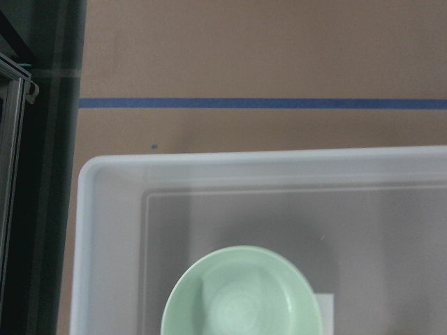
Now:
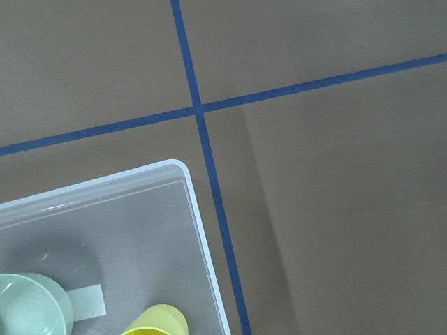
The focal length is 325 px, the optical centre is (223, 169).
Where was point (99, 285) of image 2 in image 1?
[332, 295]
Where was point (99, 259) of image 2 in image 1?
[338, 261]
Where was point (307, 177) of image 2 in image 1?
out of view
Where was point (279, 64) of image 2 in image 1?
out of view
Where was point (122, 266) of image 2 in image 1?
[366, 277]
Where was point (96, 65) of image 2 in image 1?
[373, 32]
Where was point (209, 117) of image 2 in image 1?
out of view
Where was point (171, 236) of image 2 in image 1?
[435, 254]
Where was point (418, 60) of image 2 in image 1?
out of view
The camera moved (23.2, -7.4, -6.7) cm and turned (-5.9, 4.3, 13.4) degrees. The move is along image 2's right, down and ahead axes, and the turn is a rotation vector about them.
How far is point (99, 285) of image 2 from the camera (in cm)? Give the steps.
Match in image 1: (332, 295)
Lens distortion: small
Corrected for the turn = (332, 295) rotated by (5.9, -4.3, -13.4) degrees = (324, 232)
Shift in x = 324 - 99 = 225 px
Pixels from centre = 324 - 223 = 101 px
Depth = (focal length * move right - pixels from centre * move ahead) / shift = (325 * 23.2 - 101 * (-6.7)) / 225 = (7540 - (-676.7)) / 225 = 8216.7 / 225 = 36.5 cm
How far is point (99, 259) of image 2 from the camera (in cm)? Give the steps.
Match in image 1: (338, 261)
Lens distortion: small
Corrected for the turn = (338, 261) rotated by (5.9, -4.3, -13.4) degrees = (323, 199)
Shift in x = 323 - 99 = 224 px
Pixels from centre = 323 - 223 = 100 px
Depth = (focal length * move right - pixels from centre * move ahead) / shift = (325 * 23.2 - 100 * (-6.7)) / 224 = (7540 - (-670)) / 224 = 8210 / 224 = 36.7 cm
